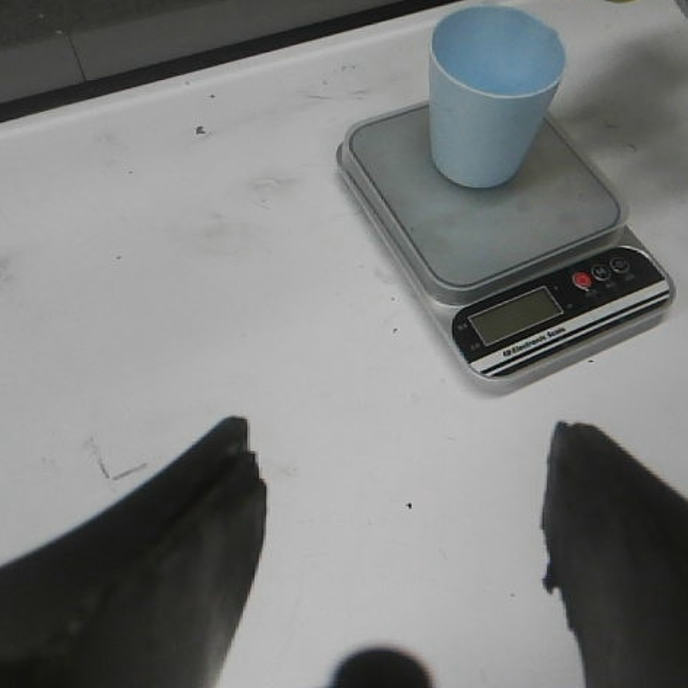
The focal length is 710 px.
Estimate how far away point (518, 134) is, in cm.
39.9
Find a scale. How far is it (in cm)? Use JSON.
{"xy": [531, 274], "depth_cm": 42.6}
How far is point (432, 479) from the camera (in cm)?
37.7
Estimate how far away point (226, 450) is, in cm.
10.4
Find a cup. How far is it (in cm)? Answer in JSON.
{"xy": [495, 56], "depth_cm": 42.5}
